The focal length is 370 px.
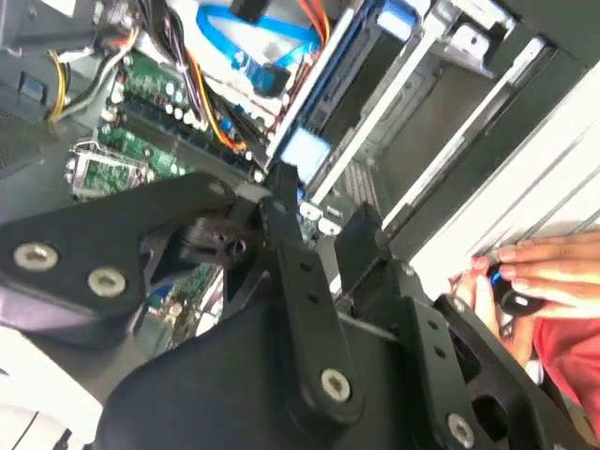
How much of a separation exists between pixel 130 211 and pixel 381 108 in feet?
0.498

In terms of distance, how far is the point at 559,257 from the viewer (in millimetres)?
362

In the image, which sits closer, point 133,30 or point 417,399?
point 417,399

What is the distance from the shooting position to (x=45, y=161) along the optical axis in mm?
312

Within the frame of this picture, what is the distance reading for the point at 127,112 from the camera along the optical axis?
33.4cm

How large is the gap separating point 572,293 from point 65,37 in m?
0.464

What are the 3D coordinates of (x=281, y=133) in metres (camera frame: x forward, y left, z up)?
(0.215, 0.009, 0.052)

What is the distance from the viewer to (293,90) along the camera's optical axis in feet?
0.898

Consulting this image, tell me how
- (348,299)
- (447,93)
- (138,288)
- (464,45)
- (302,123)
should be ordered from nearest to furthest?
1. (138,288)
2. (348,299)
3. (464,45)
4. (302,123)
5. (447,93)

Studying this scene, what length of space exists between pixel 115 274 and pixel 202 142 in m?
0.296

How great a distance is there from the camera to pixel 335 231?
0.232 meters

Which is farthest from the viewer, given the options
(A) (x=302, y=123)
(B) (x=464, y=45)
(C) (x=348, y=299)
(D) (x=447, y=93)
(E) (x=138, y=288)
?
(D) (x=447, y=93)

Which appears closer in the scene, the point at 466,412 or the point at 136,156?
the point at 466,412

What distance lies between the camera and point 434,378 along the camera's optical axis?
0.073 metres

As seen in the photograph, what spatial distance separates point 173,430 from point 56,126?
38.1 cm

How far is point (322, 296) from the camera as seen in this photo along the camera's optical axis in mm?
81

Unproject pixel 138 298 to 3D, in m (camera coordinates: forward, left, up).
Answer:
(0.064, 0.028, -0.013)

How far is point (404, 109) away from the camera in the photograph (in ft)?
1.121

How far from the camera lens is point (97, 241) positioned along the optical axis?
71 millimetres

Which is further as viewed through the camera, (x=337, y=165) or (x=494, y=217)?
(x=494, y=217)

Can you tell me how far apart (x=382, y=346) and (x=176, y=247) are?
58 millimetres

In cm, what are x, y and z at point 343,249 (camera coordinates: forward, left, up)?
(14.9, -1.8, -1.1)

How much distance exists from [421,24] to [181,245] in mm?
155
